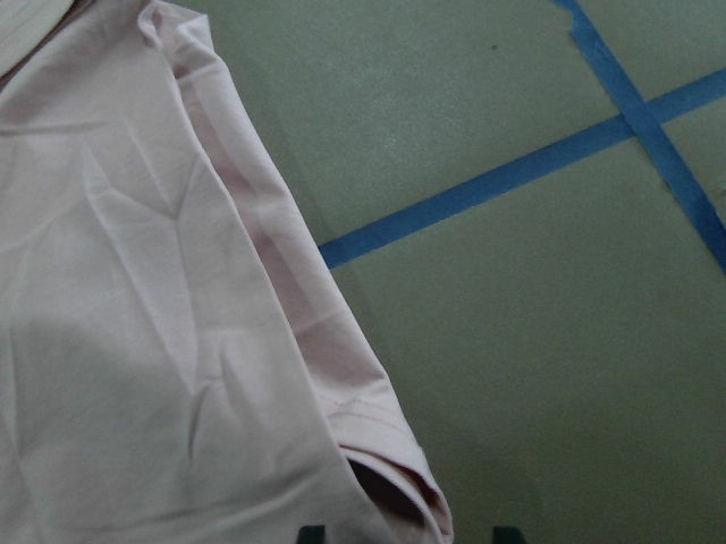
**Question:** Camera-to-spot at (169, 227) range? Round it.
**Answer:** 19 centimeters

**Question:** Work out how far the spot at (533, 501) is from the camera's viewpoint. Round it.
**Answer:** 17 centimeters

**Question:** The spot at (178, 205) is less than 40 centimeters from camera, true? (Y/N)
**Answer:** Y

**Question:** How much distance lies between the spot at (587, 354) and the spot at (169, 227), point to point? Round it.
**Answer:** 15 centimeters

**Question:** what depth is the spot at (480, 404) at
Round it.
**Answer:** 17 centimeters

